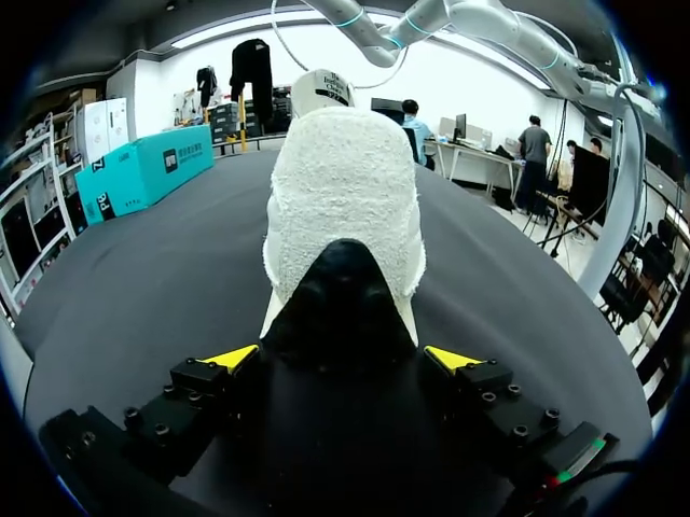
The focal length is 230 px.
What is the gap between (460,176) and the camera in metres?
3.29

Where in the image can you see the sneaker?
(345, 205)

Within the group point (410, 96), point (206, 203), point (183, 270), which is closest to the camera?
point (183, 270)

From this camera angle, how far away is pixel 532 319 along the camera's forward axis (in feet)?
0.45

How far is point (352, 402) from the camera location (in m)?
0.10

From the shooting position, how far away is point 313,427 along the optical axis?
3.48 inches

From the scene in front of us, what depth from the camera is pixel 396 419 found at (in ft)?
0.30

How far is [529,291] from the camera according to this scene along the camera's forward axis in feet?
0.55

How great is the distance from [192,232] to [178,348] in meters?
0.18

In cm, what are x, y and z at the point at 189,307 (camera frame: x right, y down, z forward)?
(-11.9, 3.4, 14.5)

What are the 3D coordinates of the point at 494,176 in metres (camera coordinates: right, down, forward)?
(2.745, -1.598, 3.245)

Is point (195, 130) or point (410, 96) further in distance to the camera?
point (410, 96)

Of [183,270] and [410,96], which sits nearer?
[183,270]

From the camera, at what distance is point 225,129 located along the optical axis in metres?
2.20

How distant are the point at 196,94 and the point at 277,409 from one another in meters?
3.88

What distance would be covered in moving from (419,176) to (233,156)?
0.74 m

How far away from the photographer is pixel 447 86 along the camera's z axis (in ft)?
7.77

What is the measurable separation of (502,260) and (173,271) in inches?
13.64
